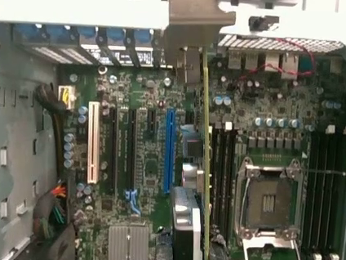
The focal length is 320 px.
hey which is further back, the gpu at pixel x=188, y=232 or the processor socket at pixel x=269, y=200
The processor socket.
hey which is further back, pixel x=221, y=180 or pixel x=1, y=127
Pixel x=221, y=180.
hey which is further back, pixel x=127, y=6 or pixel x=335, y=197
Pixel x=335, y=197.
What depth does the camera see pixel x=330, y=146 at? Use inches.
Its depth is about 14.2 inches.
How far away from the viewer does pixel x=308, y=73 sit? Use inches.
Somewhere near 14.0 inches.
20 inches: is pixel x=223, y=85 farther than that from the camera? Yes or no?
no
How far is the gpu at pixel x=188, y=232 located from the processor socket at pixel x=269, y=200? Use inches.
That's roughly 10.4 inches.
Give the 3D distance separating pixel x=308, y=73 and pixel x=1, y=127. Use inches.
It comes to 12.1 inches.
